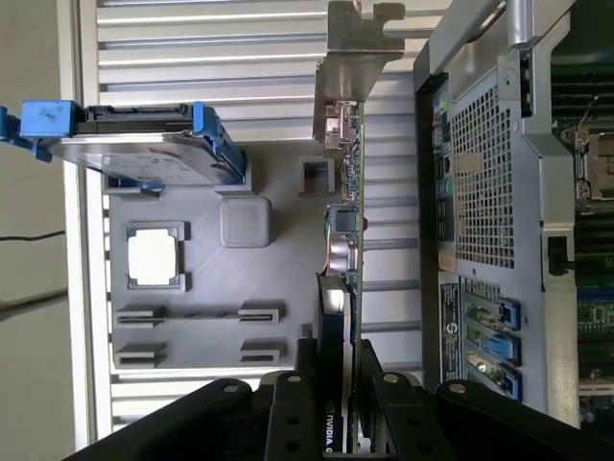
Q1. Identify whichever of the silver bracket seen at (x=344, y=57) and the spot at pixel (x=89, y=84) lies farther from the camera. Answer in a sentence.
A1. Comparing how far the silver bracket seen at (x=344, y=57) and the spot at pixel (x=89, y=84) are from the camera, the farther is the spot at pixel (x=89, y=84).

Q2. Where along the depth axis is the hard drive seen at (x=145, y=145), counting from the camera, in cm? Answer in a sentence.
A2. From the lens, the hard drive seen at (x=145, y=145) is about 21.3 cm away.

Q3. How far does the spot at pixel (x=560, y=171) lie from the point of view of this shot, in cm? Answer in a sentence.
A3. The spot at pixel (x=560, y=171) appears at a camera distance of 18.7 cm.

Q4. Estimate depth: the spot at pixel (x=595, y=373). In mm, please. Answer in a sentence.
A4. The spot at pixel (x=595, y=373) sits 336 mm from the camera.

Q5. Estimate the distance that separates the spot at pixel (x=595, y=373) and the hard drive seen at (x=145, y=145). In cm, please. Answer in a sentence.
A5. A string stretched from the spot at pixel (x=595, y=373) to the hard drive seen at (x=145, y=145) would measure 41.0 cm.

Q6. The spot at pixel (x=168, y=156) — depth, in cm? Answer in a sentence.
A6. From where the picture was taken, the spot at pixel (x=168, y=156) is about 23.8 cm away.

